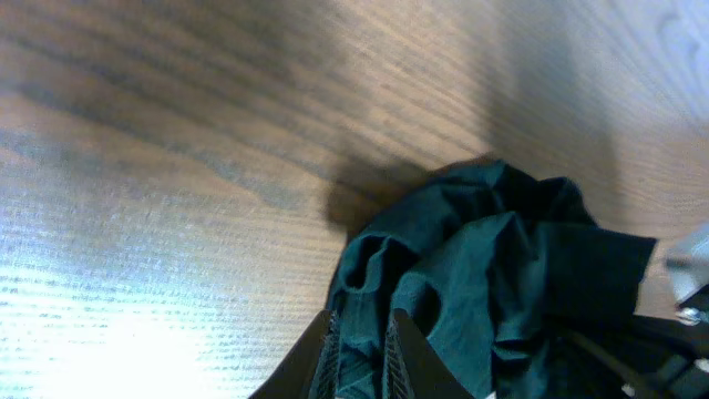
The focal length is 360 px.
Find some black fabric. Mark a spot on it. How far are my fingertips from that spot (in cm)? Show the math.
Where the fingertips would meet: at (354, 327), depth ≈ 9.5 cm
Black fabric: at (489, 255), depth ≈ 21.5 cm
Ahead = object depth - fingertip depth = 21.5 - 9.5 = 12.0 cm
Right of the fingertips ≈ 7.9 cm
Down from the fingertips ≈ -0.1 cm
Distance = √(ahead² + right² + down²) = √(12.0² + 7.9² + (-0.1)²) = 14.4 cm
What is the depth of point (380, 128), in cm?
20.5
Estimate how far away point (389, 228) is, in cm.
18.0
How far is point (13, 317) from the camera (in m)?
0.13
